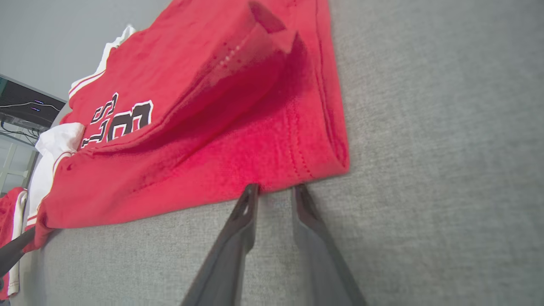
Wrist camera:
From where this photo was taken, how far away is the spot at [393, 230]? Answer: 76 mm
Find any garment. Give the pixel, then the depth in mm. (Use 'skip' if it's out of view.) Answer: [212, 106], 105 mm
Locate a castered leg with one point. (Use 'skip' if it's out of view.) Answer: skip
how far away is the spot at [415, 51] from the camera in this shot Answer: 88 mm
